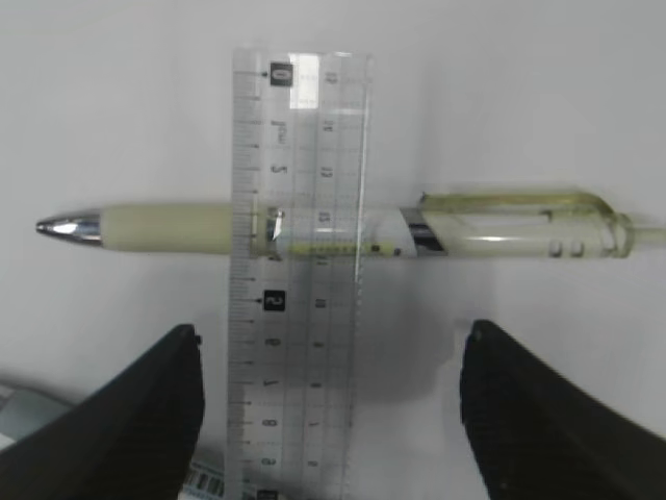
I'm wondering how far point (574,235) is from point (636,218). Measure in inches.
0.8 inches
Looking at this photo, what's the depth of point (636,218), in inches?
5.0 inches
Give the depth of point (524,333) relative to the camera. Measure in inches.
5.2 inches
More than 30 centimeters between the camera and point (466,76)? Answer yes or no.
No
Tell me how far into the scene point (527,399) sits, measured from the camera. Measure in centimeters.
8.7 centimeters
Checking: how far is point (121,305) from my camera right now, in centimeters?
13.0 centimeters
